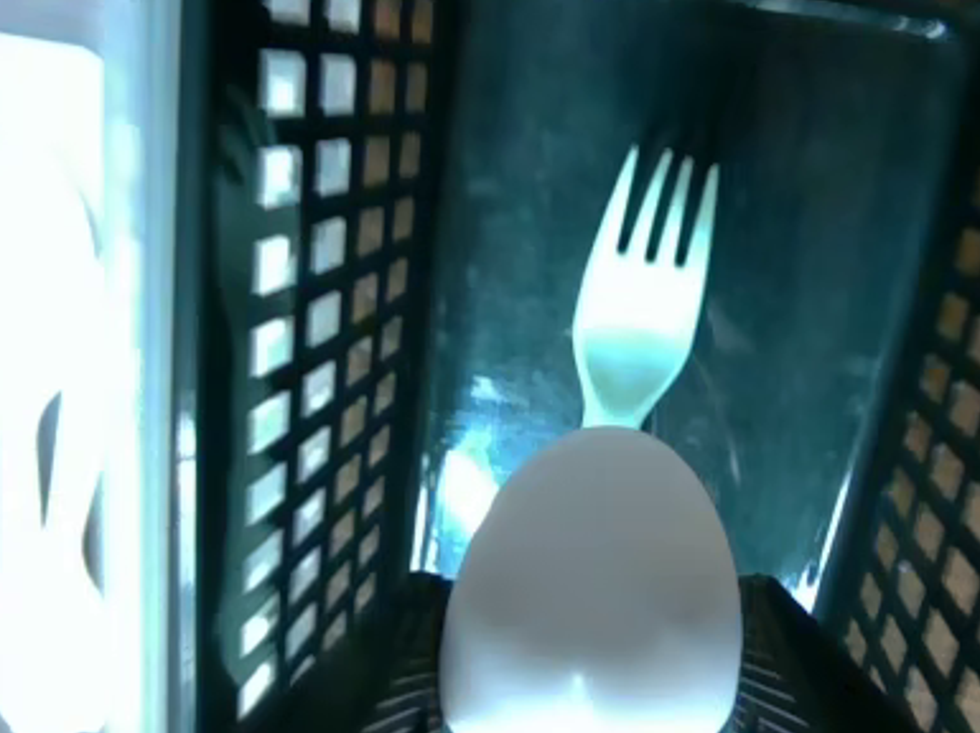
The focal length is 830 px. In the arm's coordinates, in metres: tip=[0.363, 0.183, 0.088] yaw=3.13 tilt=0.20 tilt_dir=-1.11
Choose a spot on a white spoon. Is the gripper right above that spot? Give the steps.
White spoon: pixel (589, 645)
Spot straight below the gripper: (584, 638)
Offset right in the picture ≈ 0.001 m
Offset up in the picture ≈ 0.003 m
Picture right, in the arm's axes = (cos(yaw), sin(yaw)) = (cos(3.13), sin(3.13)) = (-1.000, 0.012)
Picture up, in the arm's axes = (-sin(yaw), cos(yaw)) = (-0.012, -1.000)
Move = offset right * picture right + offset up * picture up = 0.001 * (-1.000, 0.012) + 0.003 * (-0.012, -1.000) = (-0.001, -0.003) m
Goal = tip + move = (0.363, 0.183) + (-0.001, -0.003) = (0.362, 0.180) m
Length of the move = sqrt((-0.001)^2 + (-0.003)^2) = 0.003 m
Lined up (within 0.02 m)? 0.003 < 0.02, so yes
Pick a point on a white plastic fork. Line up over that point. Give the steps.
White plastic fork: pixel (640, 296)
Spot straight below the gripper: (584, 638)
Offset right in the picture ≈ 0.003 m
Offset up in the picture ≈ 0.021 m
Picture right, in the arm's axes = (cos(yaw), sin(yaw)) = (cos(3.13), sin(3.13)) = (-1.000, 0.012)
Picture up, in the arm's axes = (-sin(yaw), cos(yaw)) = (-0.012, -1.000)
Move = offset right * picture right + offset up * picture up = 0.003 * (-1.000, 0.012) + 0.021 * (-0.012, -1.000) = (-0.003, -0.021) m
Goal = tip + move = (0.363, 0.183) + (-0.003, -0.021) = (0.360, 0.162) m
Length of the move = sqrt((-0.003)^2 + (-0.021)^2) = 0.021 m
Lined up before moving (within 0.02 m)? 0.021 >= 0.02, so no
